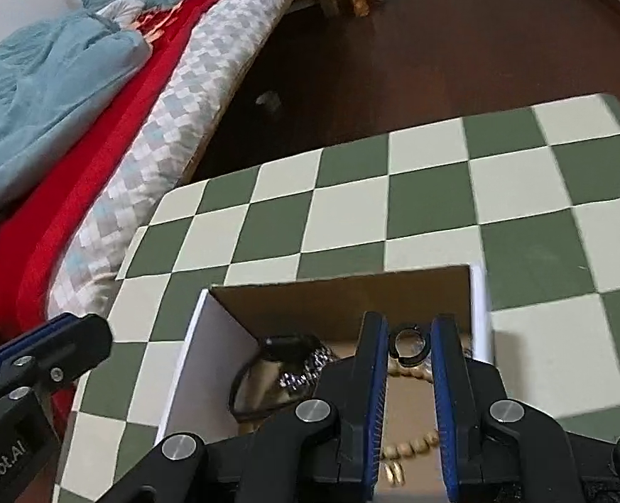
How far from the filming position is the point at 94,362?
6.31 inches

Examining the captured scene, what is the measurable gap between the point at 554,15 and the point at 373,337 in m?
1.788

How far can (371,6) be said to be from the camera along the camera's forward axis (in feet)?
6.590

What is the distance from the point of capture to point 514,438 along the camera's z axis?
0.207 feet

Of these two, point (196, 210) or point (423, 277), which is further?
point (196, 210)

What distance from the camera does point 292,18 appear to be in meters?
2.139

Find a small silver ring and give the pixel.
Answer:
(410, 343)

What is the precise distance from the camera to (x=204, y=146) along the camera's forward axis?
2.526 feet

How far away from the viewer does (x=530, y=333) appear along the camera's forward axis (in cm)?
25.2

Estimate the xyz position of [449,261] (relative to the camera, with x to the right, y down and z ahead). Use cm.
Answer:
(10.3, 0.8, 31.4)

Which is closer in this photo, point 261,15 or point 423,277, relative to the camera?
point 423,277

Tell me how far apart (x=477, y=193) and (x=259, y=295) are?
7.75 inches

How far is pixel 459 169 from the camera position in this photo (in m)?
0.369

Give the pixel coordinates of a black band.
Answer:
(280,344)

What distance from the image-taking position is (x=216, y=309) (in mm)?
298

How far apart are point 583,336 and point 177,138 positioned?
65.1 cm

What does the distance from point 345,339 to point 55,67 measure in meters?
0.876

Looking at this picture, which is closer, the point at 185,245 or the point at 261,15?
the point at 185,245

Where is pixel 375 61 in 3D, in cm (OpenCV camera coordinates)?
(22.8, -72.1, 154.3)
